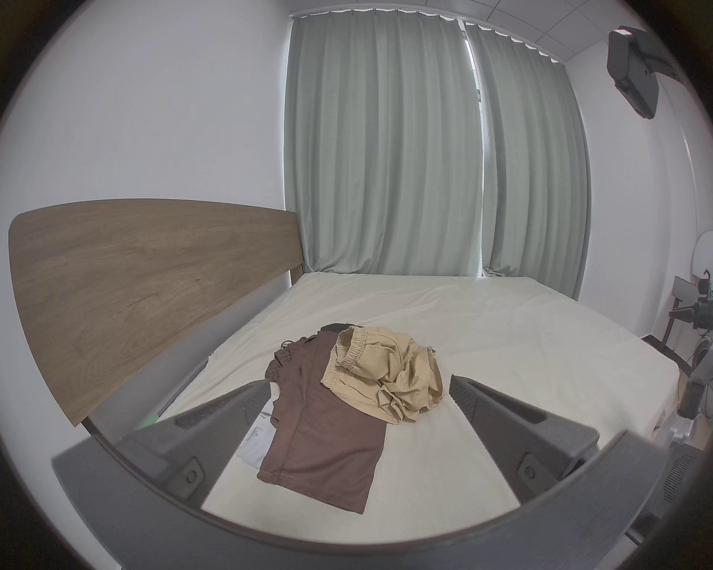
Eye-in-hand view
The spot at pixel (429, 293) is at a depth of 1059 mm.
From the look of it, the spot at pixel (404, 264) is 1481 mm from the camera.
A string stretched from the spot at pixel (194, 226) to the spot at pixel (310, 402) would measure 606 mm.
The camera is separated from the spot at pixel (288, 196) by 1309 mm.
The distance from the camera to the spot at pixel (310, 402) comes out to 332 mm.
